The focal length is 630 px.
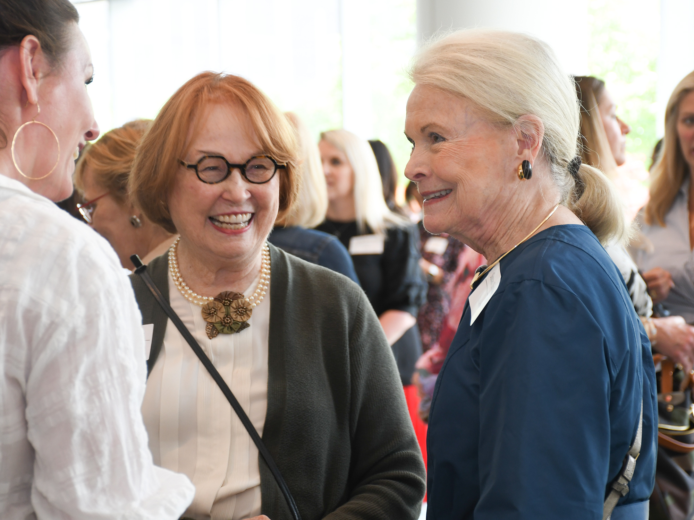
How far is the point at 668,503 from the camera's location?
2021mm

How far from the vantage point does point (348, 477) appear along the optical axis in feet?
5.24

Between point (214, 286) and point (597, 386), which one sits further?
point (214, 286)

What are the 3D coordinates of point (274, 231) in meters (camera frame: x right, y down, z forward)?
(-0.33, -0.13, 2.90)

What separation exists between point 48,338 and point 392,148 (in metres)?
7.01

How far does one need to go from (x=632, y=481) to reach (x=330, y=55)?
696 cm

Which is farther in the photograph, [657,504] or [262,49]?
[262,49]

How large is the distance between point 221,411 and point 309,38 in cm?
679

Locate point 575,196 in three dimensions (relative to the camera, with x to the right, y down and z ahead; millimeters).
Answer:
(530, -147, 1471)

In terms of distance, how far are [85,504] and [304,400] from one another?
0.74 metres

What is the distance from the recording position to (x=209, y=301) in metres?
1.66

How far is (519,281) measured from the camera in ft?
3.77

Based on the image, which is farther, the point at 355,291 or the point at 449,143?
the point at 355,291

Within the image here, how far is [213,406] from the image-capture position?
1525 millimetres

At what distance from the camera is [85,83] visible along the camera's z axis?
42.8 inches

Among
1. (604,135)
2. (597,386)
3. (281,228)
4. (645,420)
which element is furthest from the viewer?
(281,228)

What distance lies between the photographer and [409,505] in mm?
1559

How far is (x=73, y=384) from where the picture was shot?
815 millimetres

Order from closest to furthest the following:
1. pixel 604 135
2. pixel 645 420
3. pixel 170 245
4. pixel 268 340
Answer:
pixel 645 420 < pixel 268 340 < pixel 170 245 < pixel 604 135

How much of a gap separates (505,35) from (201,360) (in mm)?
1025

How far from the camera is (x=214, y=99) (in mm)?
1640

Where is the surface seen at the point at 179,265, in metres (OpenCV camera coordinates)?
(-0.46, 0.01, 1.76)

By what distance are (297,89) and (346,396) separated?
21.3ft
